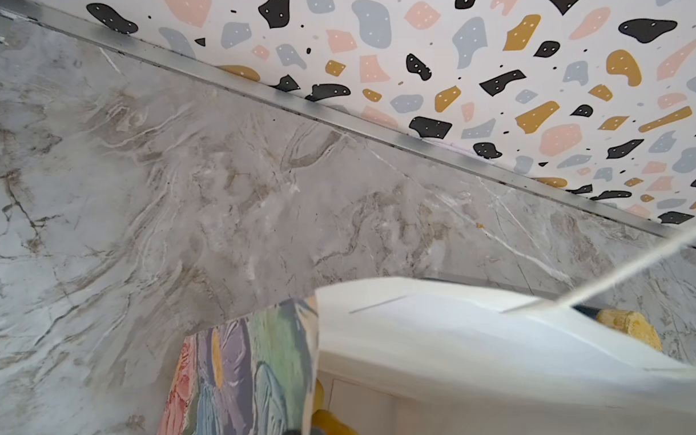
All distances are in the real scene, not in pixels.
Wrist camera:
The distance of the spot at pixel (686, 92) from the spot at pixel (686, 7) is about 12.7 cm.
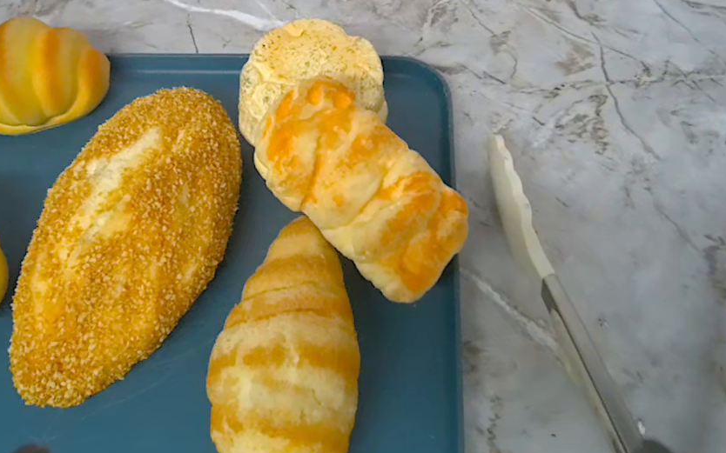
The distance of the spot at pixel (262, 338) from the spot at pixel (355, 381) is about 4.5 cm.
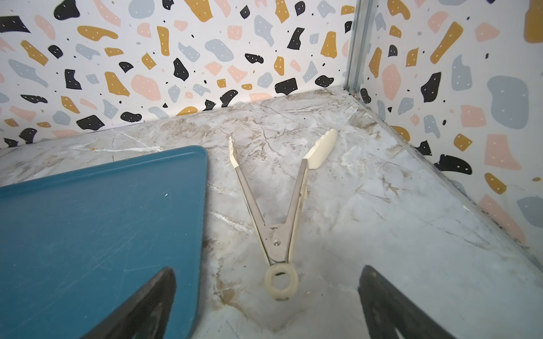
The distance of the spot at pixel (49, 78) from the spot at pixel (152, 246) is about 46.9 cm.
